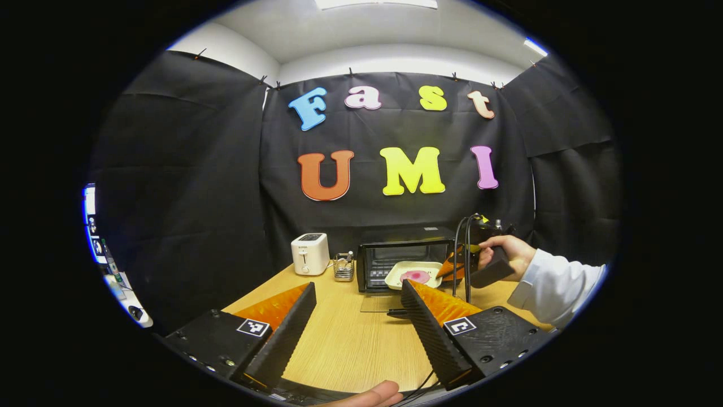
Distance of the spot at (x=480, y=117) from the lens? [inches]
It's about 31.1 in away.
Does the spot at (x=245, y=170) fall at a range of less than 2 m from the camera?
yes
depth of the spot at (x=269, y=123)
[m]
0.855 m.
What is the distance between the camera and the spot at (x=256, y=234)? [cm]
The camera is 81.8 cm from the spot at (x=256, y=234).
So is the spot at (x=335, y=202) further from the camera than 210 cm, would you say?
no
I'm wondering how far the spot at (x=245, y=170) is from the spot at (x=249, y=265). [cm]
My estimate is 54.7 cm.
